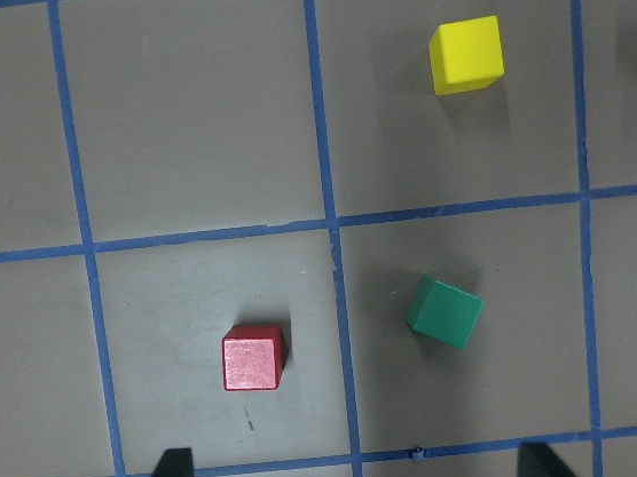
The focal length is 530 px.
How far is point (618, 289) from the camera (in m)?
0.51
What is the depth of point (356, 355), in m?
0.52
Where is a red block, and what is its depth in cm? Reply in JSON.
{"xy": [254, 355], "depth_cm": 47.1}
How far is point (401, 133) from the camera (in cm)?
50.1
